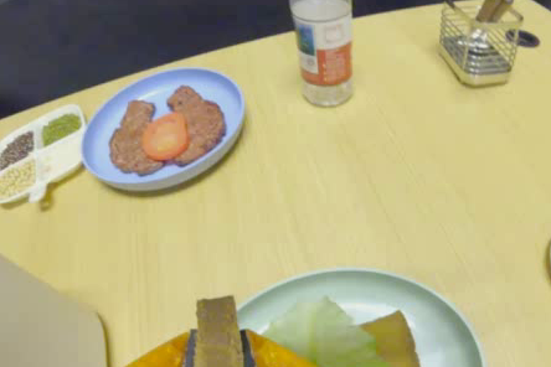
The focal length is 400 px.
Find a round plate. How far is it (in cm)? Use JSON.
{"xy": [148, 89], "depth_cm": 54.3}
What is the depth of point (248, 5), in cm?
67.4
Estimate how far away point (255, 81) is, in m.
0.53
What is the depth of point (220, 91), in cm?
50.1
